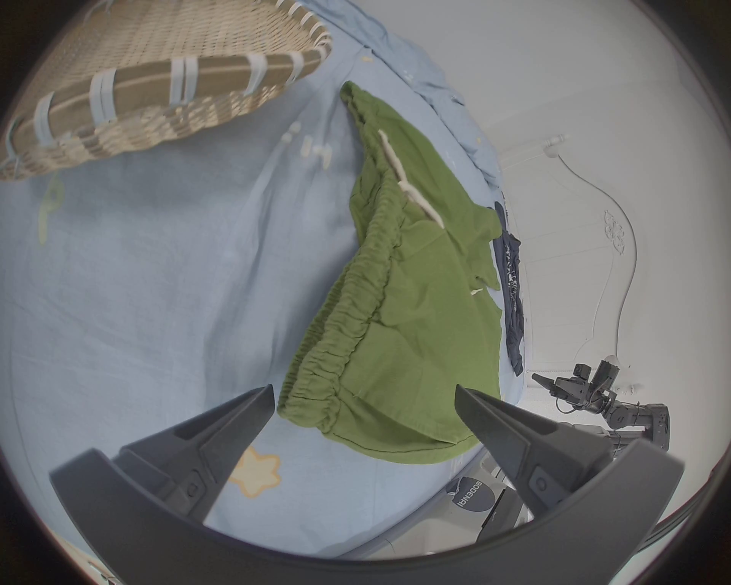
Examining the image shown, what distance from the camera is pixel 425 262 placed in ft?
0.529

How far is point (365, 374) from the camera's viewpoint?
0.117 metres

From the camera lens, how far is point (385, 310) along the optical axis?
0.405 feet

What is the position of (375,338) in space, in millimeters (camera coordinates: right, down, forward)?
(7, 29, 121)

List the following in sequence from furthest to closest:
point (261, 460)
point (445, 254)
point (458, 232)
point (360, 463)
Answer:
point (458, 232)
point (445, 254)
point (360, 463)
point (261, 460)

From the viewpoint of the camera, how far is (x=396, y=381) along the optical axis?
0.132 m

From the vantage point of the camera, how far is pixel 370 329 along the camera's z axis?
0.119 metres

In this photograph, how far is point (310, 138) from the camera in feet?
0.471

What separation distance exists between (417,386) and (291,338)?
0.102m

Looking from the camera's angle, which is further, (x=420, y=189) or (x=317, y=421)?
(x=420, y=189)

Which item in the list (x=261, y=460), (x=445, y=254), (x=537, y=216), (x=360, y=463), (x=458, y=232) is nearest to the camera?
(x=261, y=460)

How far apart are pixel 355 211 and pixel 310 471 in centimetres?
20.7

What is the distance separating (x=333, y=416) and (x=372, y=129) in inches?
8.87

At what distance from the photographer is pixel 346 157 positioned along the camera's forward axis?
0.570ft

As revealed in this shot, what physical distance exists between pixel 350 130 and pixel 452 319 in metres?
0.233

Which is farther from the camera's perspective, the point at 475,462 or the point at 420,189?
the point at 475,462

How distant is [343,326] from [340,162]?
0.156 m

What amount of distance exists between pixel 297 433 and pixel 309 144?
0.729 ft

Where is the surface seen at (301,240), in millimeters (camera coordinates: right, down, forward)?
(-45, -37, 134)

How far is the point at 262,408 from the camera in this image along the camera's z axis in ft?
0.243

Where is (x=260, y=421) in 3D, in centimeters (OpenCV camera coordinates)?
(-4.6, 5.7, 7.2)

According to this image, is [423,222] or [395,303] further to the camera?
[423,222]

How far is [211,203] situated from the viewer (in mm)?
94
